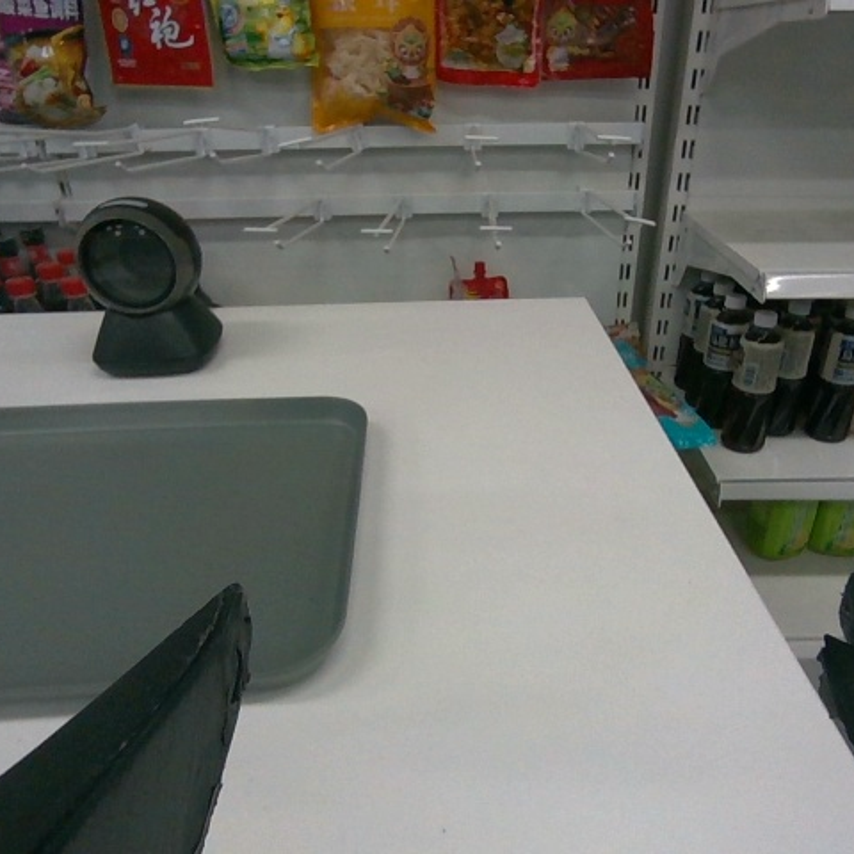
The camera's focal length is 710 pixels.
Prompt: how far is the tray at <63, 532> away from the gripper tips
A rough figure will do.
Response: roughly 39 centimetres

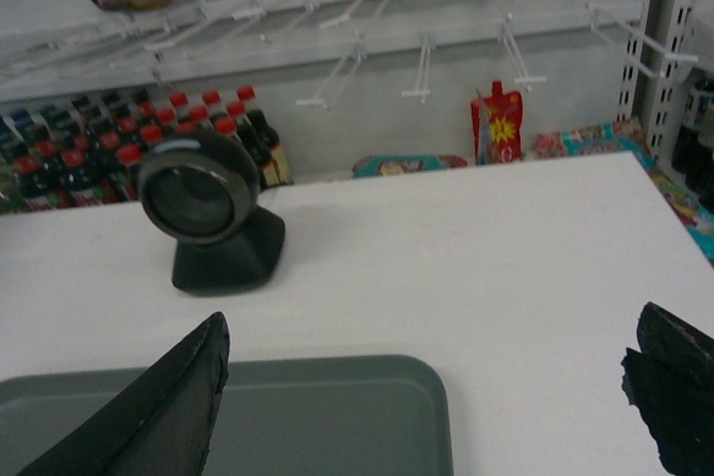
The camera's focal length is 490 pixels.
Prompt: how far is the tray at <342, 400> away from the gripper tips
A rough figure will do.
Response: roughly 25 centimetres

